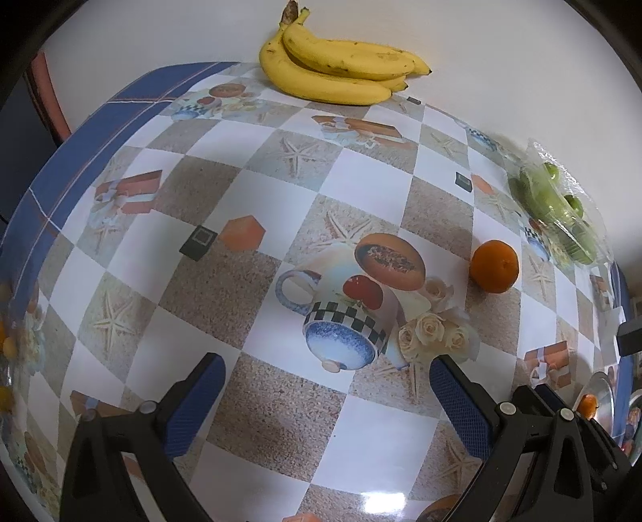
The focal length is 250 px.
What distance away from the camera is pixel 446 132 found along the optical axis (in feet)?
0.81

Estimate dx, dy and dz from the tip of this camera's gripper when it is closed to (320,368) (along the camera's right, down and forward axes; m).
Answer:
(-0.003, 0.015, 0.008)

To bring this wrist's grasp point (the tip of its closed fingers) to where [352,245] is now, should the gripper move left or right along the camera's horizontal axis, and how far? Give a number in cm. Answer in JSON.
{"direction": "right", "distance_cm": 1.9}

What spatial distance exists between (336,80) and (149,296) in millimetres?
282

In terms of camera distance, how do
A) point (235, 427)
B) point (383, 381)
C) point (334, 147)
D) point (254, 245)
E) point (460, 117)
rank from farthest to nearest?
point (460, 117) → point (334, 147) → point (254, 245) → point (383, 381) → point (235, 427)

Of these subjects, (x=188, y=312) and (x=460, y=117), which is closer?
(x=188, y=312)

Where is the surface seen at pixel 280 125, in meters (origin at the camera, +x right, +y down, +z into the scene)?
(-0.045, -0.156, 0.206)

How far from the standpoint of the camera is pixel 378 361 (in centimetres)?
14.3

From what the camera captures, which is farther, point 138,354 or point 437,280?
point 437,280

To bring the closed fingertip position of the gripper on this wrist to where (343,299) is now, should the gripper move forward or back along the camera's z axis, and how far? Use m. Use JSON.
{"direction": "forward", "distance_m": 0.023}

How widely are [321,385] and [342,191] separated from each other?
0.459 feet

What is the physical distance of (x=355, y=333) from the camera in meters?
0.15

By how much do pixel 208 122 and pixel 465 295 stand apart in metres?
0.30

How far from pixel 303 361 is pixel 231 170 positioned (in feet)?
0.52

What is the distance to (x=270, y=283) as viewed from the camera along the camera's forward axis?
15.2cm

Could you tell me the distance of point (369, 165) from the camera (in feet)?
0.65

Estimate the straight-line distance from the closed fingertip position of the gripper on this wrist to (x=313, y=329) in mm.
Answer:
18

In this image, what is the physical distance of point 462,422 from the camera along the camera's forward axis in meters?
0.07

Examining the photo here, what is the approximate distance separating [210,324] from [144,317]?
5.2cm

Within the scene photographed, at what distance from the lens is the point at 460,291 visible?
0.17 meters

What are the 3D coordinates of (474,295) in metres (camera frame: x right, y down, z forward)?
(0.117, 0.010, 0.168)

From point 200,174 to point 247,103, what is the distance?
0.13m

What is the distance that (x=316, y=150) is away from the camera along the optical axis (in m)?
0.20

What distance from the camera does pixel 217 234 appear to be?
0.521 feet

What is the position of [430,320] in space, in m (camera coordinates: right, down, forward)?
(0.072, 0.026, 0.156)

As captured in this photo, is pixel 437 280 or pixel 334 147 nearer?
pixel 437 280

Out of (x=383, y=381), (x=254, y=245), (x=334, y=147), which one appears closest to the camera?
(x=383, y=381)
